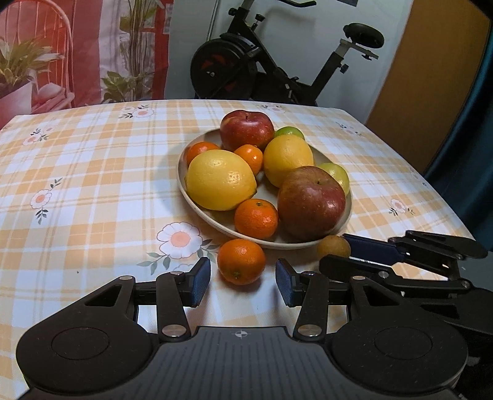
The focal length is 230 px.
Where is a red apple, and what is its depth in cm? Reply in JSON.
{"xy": [310, 198], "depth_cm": 17.5}
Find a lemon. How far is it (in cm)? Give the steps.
Pixel: (219, 179)
Opposite edges: (185, 180), (255, 180)
Size in pixels = 255 - 185 = 70 px
Physical size ≈ 6.1 cm
Distance from the camera = focal length * physical size / size in pixels = 230 * 6.1 / 70 = 20.0 cm
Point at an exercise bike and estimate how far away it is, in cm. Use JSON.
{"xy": [225, 71], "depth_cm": 116.7}
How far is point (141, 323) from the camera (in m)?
0.135
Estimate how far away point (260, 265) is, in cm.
16.4
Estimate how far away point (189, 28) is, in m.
1.133
